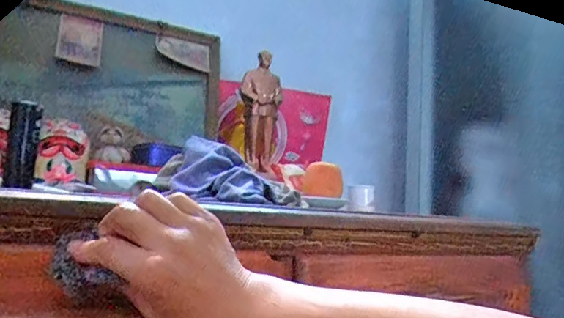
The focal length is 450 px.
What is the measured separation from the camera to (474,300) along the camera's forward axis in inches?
22.15

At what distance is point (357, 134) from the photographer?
1.329 meters

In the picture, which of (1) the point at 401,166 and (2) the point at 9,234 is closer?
(2) the point at 9,234

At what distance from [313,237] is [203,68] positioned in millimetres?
639

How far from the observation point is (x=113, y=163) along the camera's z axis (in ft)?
2.656

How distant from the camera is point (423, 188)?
4.512 ft

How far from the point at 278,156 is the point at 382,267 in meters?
0.655

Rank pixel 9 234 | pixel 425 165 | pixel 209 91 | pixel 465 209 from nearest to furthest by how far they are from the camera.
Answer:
pixel 9 234 < pixel 209 91 < pixel 425 165 < pixel 465 209

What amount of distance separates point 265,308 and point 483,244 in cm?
35.1

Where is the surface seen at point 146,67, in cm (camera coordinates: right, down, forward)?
(-29.2, -19.6, 96.4)

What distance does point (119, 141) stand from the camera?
81.1 centimetres

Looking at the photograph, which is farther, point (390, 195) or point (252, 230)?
point (390, 195)

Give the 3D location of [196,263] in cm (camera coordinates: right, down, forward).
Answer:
(-6.5, 7.9, 34.1)

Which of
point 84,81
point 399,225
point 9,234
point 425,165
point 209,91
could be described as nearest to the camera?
point 9,234

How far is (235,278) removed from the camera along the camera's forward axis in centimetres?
35.6

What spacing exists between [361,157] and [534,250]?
32.53 inches

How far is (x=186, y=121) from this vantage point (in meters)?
0.992

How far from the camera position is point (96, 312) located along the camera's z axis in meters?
0.375

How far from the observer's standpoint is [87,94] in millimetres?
910

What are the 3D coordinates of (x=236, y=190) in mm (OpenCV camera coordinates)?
(-50, 34, 492)

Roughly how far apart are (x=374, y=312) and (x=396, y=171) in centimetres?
103.6

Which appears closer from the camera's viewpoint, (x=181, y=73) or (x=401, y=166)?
(x=181, y=73)

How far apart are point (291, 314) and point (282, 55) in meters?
0.878
